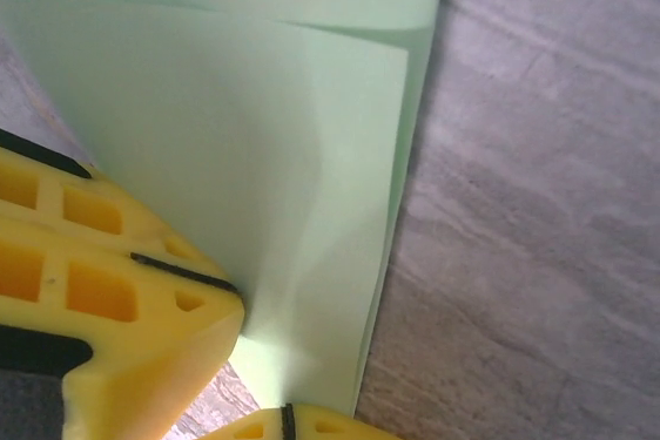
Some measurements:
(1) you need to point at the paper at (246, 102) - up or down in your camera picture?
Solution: Up.
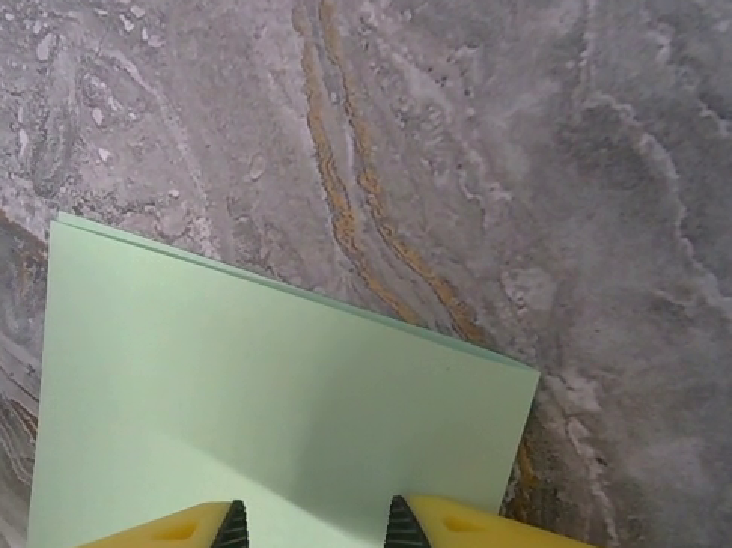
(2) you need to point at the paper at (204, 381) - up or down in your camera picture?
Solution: Up.
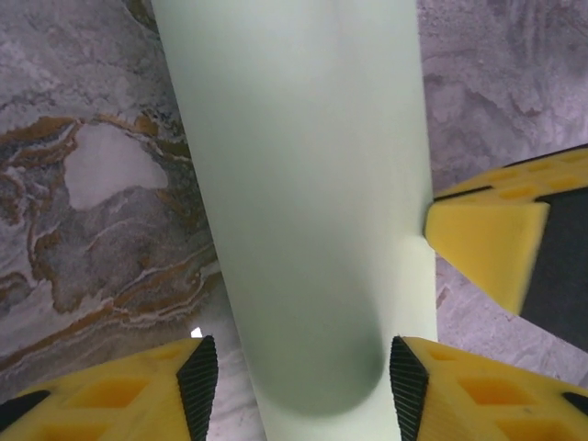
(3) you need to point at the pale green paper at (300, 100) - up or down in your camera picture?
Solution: Up.
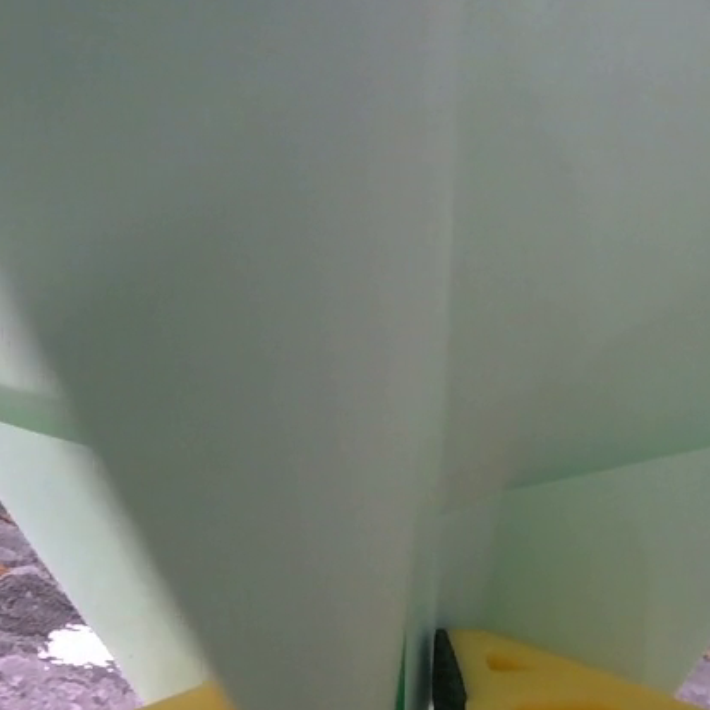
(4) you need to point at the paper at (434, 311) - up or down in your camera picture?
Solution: Up.
